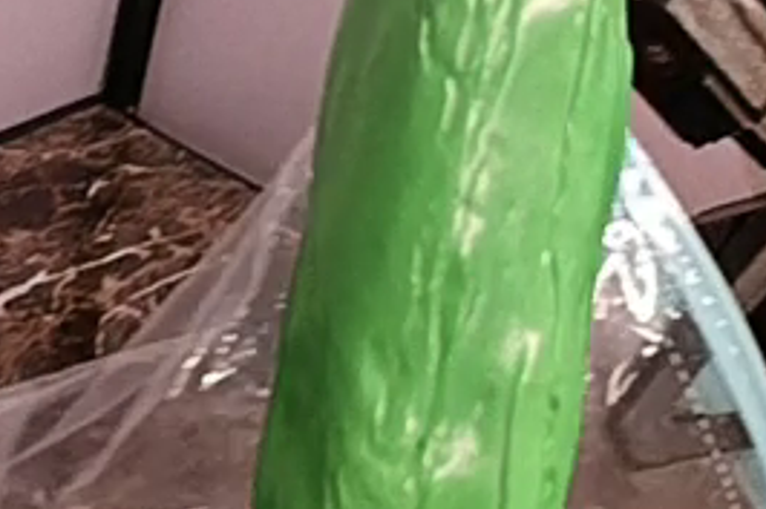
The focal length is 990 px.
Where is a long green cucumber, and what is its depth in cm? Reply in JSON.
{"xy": [430, 381], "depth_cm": 8.3}
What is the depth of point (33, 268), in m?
0.67
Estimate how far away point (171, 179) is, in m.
0.82
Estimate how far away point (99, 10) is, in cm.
89.5
